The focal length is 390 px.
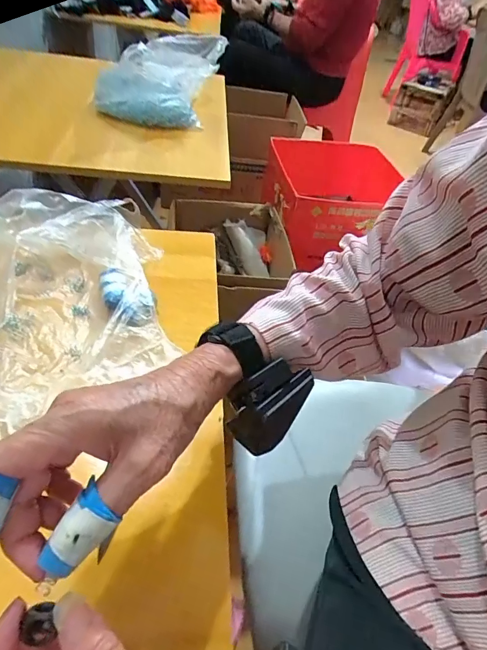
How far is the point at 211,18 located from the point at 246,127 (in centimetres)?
64.2

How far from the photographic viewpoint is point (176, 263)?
51.0 cm

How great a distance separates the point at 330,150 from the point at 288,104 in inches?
13.66

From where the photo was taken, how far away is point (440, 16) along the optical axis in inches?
83.20

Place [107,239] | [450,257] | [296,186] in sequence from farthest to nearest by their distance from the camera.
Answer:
1. [296,186]
2. [107,239]
3. [450,257]

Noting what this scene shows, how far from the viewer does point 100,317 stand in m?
0.428

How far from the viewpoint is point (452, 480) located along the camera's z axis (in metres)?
0.276

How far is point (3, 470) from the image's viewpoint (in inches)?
6.80

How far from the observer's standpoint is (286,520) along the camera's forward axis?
43.0 cm

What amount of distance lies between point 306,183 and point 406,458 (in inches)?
49.11

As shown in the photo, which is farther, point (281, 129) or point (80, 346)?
point (281, 129)

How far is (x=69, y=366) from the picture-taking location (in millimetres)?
385

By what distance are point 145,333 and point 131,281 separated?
0.065m

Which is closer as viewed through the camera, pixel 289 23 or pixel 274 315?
pixel 274 315

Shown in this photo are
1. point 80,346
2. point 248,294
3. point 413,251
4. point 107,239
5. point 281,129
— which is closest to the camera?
point 413,251

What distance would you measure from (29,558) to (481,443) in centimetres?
27.1

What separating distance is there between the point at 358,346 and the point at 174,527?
7.93 inches

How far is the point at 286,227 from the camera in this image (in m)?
1.050

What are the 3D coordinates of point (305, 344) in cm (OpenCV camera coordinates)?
(4.4, 1.4, 28.2)

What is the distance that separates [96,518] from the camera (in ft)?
0.609

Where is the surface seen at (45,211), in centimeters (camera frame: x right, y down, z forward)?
(-22.8, -13.1, 45.2)

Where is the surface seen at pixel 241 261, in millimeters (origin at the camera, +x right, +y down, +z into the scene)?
(-7, -175, 1088)
